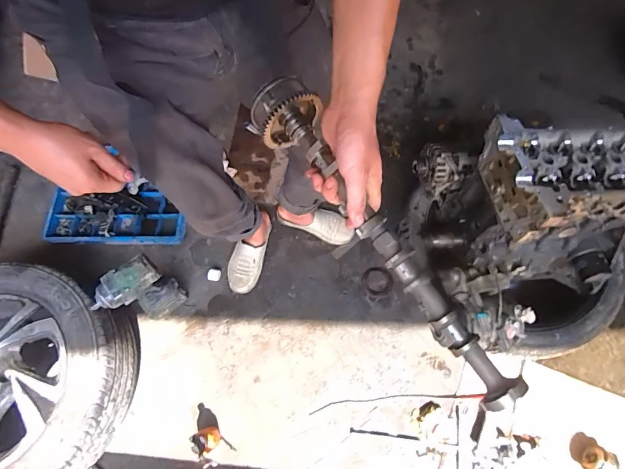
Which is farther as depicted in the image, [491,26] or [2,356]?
[491,26]

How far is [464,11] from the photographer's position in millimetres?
1669

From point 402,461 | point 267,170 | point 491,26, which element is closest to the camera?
point 402,461

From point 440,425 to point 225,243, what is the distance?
0.860 meters

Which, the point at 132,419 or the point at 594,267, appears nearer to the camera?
the point at 594,267

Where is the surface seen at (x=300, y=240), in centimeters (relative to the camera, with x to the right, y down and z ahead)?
(-4.1, 2.2, 123.9)

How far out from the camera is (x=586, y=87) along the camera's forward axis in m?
1.362

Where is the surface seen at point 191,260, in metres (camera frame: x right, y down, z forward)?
(-0.406, 0.090, 1.239)

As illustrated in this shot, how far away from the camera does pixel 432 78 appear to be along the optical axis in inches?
59.72

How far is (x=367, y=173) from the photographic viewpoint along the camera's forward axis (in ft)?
1.283

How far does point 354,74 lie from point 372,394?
0.942m

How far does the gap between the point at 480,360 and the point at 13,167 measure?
5.639 ft

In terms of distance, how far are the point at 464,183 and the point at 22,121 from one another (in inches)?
36.20

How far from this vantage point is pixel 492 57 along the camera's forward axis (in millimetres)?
1568

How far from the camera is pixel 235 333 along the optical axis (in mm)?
1138

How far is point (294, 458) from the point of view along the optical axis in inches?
39.06

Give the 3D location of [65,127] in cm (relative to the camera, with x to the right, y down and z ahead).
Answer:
(-29.6, -12.8, 44.8)

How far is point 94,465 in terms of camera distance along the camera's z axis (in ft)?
3.350

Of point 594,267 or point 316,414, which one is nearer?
point 594,267

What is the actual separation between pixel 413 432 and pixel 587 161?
80.8cm

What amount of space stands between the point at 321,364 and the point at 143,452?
53.9 centimetres

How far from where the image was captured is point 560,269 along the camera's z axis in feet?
3.388

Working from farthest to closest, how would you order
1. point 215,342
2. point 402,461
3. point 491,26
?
point 491,26 → point 215,342 → point 402,461
